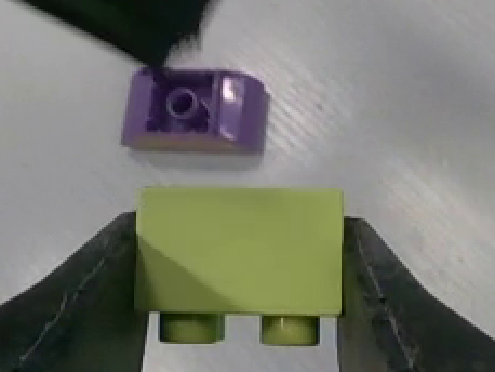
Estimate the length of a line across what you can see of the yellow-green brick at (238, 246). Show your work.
Physical span ~ 1.9 cm
Endpoints: (238, 189), (238, 314)
Span in the image = 314 - 189 = 125 px
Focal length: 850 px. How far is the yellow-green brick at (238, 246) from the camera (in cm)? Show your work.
Depth = focal length * physical span / span in the image = 850 * 1.9 / 125 = 12.9 cm
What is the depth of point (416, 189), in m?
0.354
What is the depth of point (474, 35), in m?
0.370
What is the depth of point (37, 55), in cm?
41.7
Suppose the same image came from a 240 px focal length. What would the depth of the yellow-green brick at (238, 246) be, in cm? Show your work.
Depth = focal length * physical span / span in the image = 240 * 1.9 / 125 = 3.6 cm
